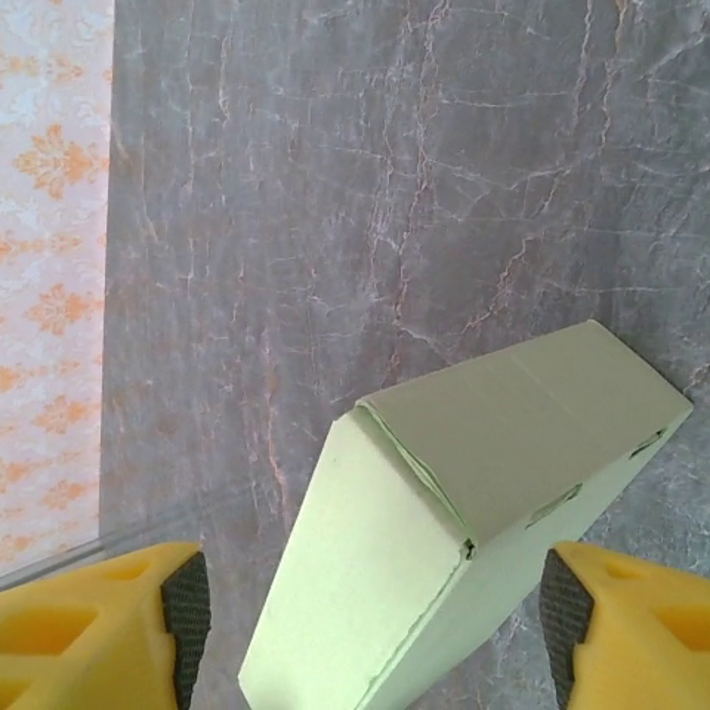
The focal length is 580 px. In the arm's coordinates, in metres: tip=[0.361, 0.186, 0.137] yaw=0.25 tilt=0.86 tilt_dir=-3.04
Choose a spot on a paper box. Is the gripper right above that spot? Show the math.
Paper box: pixel (456, 474)
Where the gripper would land: (557, 457)
Gap right in the image ≈ -0.010 m
Gap up in the image ≈ 0.001 m
Image right, in the arm's axes = (cos(yaw), sin(yaw)) = (cos(0.25), sin(0.25)) = (0.969, 0.247)
Image up, in the arm's axes = (-sin(yaw), cos(yaw)) = (-0.247, 0.969)
Move = gap right * image right + gap up * image up = -0.010 * (0.969, 0.247) + 0.001 * (-0.247, 0.969) = (-0.010, -0.002) m
New position = tip + move = (0.361, 0.186) + (-0.010, -0.002) = (0.351, 0.184) m
Distance to move = sqrt((-0.010)^2 + (-0.002)^2) = 0.010 m
Lined up (within 0.02 m)? 0.010 < 0.02, so yes
